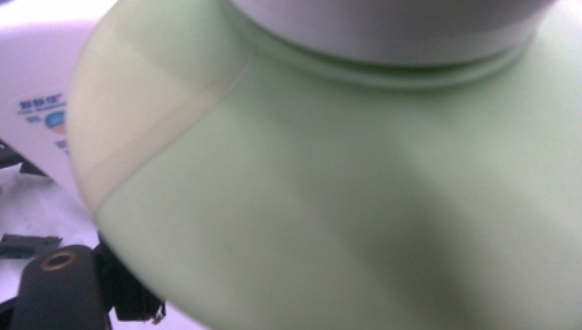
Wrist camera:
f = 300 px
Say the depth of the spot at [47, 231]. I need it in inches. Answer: About 11.2in.
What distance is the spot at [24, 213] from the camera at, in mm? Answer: Roughly 294mm from the viewpoint.
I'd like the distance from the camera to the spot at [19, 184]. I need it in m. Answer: 0.311m, roughly.
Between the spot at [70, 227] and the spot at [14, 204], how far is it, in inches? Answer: Around 2.8in.
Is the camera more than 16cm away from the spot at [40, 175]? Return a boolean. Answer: true
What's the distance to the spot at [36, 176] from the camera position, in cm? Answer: I'd say 31.7cm.
